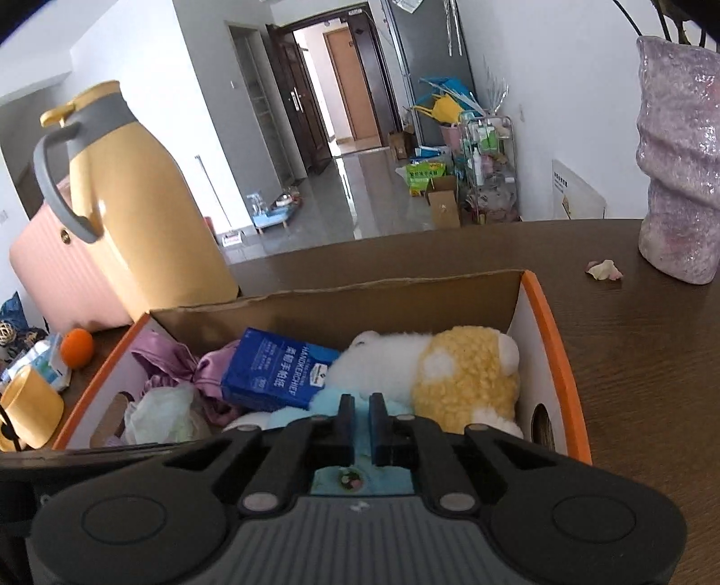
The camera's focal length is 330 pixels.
Q1. What depth does the camera see the spot at pixel (177, 183) at?
A. 131mm B. 281mm
A1. B. 281mm

Q2. What depth does the camera see the spot at pixel (120, 392) at?
A. 224mm B. 481mm
A2. A. 224mm

Q3. What depth does the camera see the spot at pixel (467, 170) at?
A. 169mm B. 366mm C. 1725mm D. 795mm
A3. C. 1725mm

Q4. What depth does the camera see the spot at pixel (222, 307) at?
A. 245mm B. 436mm
A4. A. 245mm

Q5. What depth does the camera see the spot at pixel (130, 371) at?
A. 111mm B. 504mm C. 52mm D. 237mm
A5. D. 237mm

Q6. What depth does the camera see the spot at pixel (621, 238) at?
A. 292mm B. 472mm C. 180mm D. 111mm
A6. A. 292mm

Q7. Quick sanity check: the spot at pixel (562, 204) more than 2000mm out from the camera?
A. Yes B. No
A7. B. No

